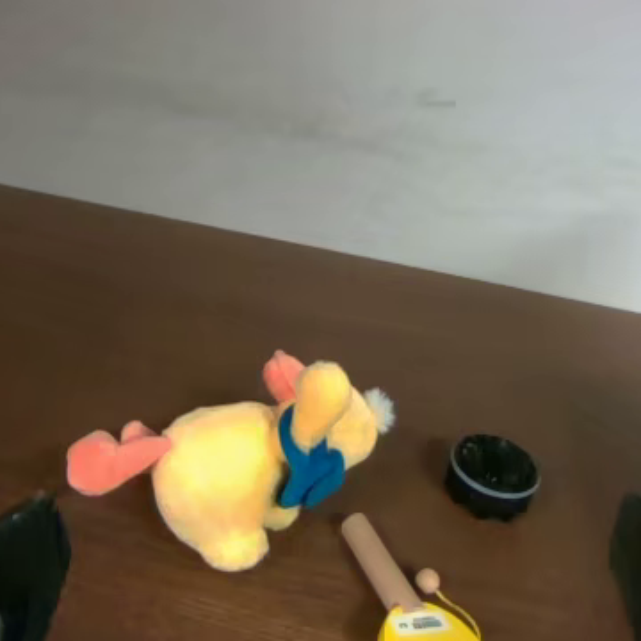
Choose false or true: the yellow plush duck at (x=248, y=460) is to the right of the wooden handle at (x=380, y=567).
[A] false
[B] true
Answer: A
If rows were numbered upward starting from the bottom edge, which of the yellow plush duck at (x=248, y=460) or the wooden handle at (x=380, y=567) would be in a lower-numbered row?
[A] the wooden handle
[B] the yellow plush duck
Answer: A
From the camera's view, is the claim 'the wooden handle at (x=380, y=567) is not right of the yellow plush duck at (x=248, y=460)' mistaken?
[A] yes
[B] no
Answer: A
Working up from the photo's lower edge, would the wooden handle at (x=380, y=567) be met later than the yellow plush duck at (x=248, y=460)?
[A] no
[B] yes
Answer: A
